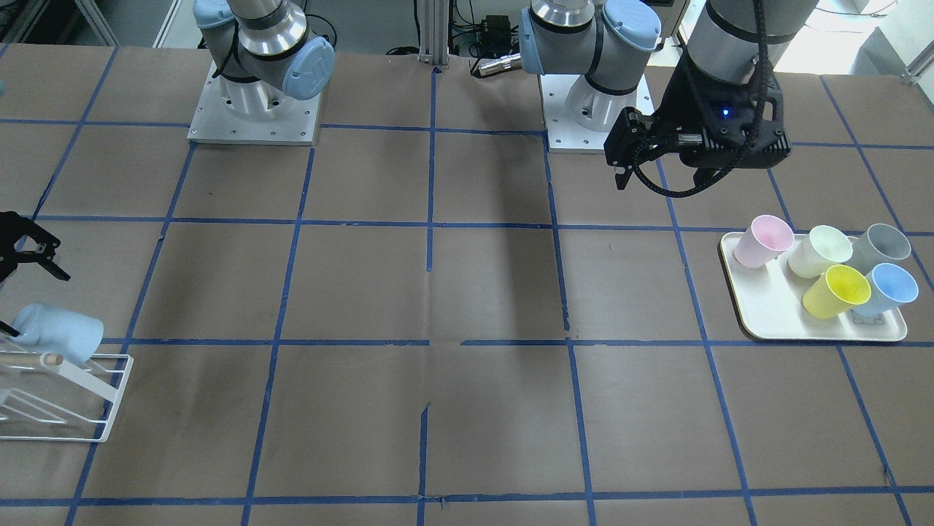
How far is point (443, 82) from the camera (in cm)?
116.3
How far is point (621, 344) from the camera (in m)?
0.868
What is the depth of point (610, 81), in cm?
100.3
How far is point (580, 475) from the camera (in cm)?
76.3
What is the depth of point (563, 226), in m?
0.983
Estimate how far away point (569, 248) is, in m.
0.957
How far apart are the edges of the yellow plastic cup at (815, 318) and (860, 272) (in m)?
0.106
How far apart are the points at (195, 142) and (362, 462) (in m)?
0.731
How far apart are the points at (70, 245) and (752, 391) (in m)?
1.210
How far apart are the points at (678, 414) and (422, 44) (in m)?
0.929
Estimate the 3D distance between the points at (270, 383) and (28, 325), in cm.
31.5
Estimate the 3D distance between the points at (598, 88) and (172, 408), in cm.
95.5
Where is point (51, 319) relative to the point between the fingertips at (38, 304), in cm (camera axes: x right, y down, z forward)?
1.6, 2.1, 0.2
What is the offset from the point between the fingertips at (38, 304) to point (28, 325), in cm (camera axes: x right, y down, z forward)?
0.2, 2.7, -1.7
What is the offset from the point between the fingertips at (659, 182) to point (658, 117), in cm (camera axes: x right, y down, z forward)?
-3.3, -4.9, -8.7
